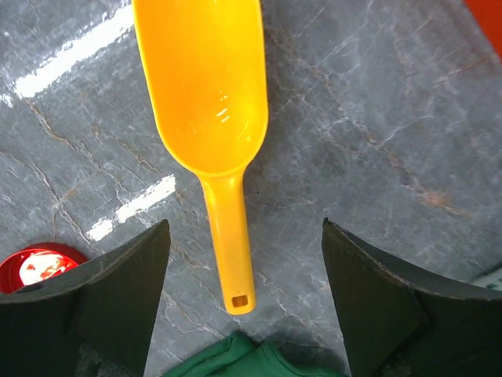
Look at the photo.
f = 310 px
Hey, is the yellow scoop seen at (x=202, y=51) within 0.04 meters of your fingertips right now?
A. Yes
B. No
B. No
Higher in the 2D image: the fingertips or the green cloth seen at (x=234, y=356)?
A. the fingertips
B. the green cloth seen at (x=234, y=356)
A. the fingertips
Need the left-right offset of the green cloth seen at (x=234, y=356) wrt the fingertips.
left by 0.010 meters
